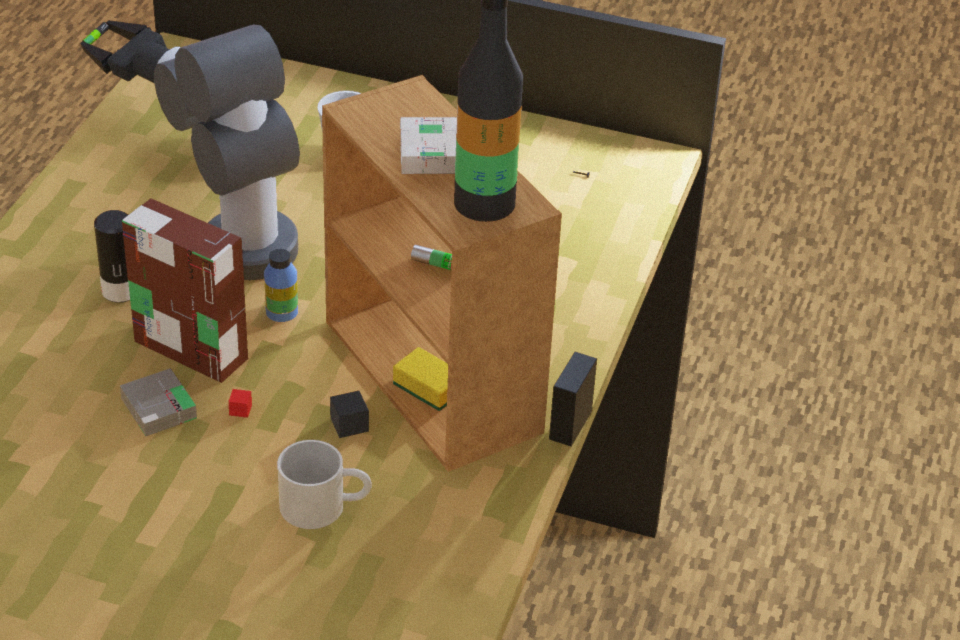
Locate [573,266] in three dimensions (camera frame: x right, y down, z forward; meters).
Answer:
(0.140, -0.080, 2.905)

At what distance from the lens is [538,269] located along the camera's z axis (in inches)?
95.47

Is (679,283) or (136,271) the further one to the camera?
(679,283)

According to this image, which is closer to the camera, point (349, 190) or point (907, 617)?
point (349, 190)

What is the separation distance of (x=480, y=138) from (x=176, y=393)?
24.28 inches

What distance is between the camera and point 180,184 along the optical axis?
3023 mm

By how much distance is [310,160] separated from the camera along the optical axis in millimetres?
3084

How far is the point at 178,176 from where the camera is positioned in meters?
3.039

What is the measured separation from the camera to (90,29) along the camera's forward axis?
16.478ft

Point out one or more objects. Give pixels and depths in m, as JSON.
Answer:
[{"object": "bottle", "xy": [488, 122], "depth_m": 2.273}]

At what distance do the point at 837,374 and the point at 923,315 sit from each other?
29.7 cm

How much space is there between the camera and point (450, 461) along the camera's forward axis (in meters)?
2.558

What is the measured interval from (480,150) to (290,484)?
0.491 m

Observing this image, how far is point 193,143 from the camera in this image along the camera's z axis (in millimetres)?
2782

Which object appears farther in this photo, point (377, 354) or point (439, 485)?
point (377, 354)

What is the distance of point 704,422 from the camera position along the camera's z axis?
3.988 meters

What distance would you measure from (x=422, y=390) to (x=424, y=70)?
2.533 ft

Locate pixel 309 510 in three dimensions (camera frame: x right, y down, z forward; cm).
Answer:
(-21.6, 24.1, 246.0)
